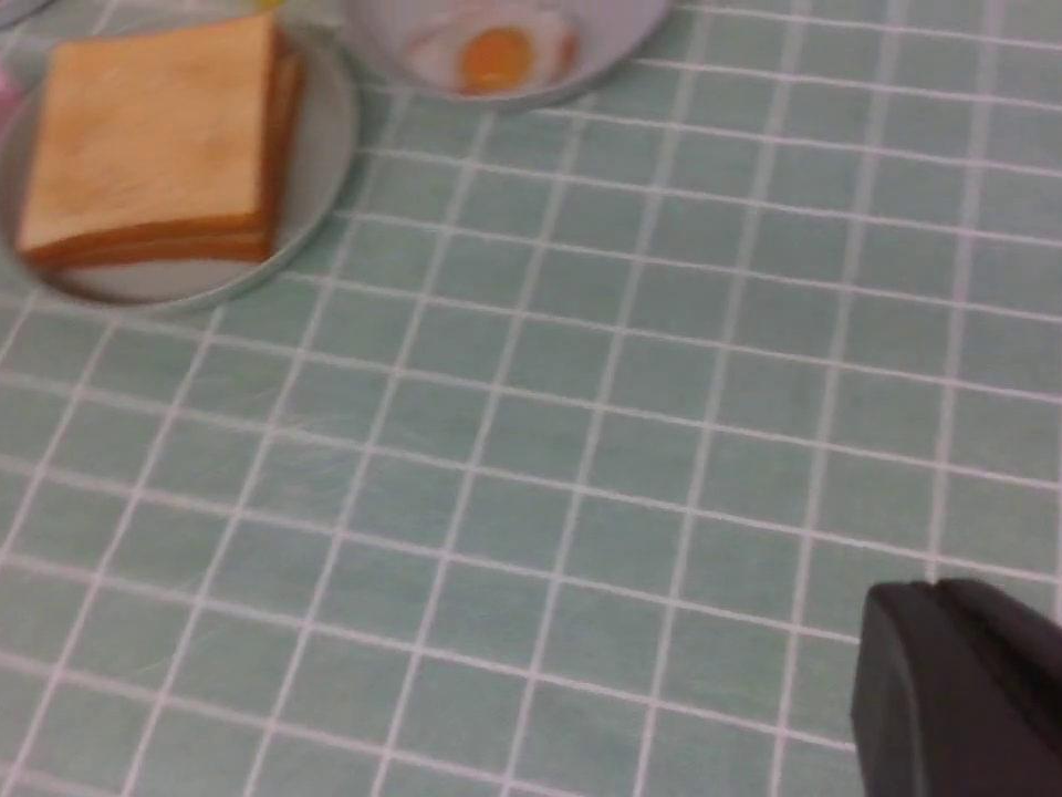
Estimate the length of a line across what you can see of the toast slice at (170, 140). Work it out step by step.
True size ≈ 12.2 cm
Opposite edges: (36, 145), (288, 136)
Size in pixels = sqrt((288 - 36)^2 + (145 - 136)^2) = 252 px
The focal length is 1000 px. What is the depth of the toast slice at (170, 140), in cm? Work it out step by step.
Depth = focal length * true size / size in pixels = 1000 * 12.2 / 252 = 48.4 cm
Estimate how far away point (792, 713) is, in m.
0.379
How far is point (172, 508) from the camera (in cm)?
44.7
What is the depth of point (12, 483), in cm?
46.2
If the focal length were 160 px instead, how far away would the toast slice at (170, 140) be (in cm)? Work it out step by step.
Depth = focal length * true size / size in pixels = 160 * 12.2 / 252 = 7.7 cm
